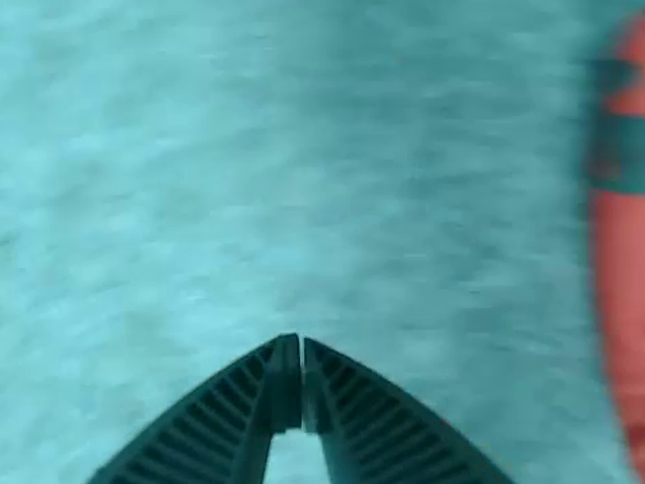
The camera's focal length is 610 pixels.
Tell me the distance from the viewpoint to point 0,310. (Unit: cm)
21.1
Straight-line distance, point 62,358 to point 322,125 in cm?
12.0
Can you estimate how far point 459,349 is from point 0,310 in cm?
15.7
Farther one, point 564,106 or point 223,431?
point 564,106
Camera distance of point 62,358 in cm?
21.3
